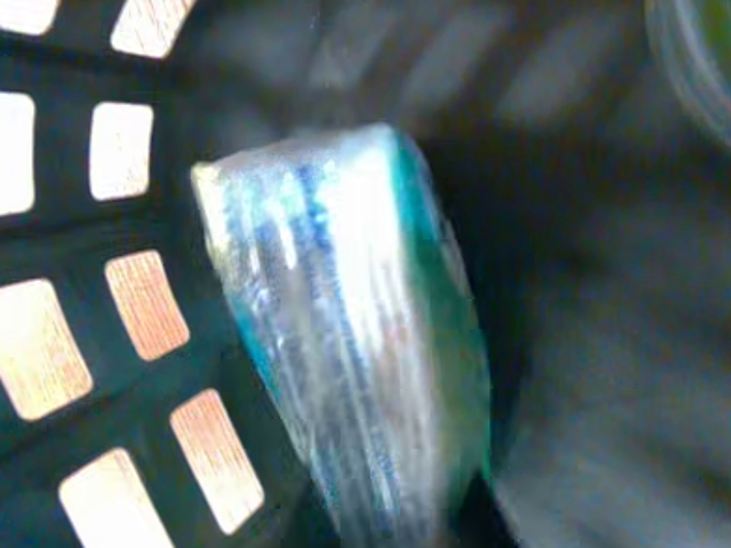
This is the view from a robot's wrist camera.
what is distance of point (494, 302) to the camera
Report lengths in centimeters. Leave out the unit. 11.6
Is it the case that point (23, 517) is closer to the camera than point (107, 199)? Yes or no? Yes.
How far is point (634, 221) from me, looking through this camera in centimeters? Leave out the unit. 10.4
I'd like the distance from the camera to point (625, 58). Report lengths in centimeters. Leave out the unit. 10.0
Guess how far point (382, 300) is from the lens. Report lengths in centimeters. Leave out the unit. 8.9
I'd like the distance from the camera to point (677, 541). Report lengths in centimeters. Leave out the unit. 11.2
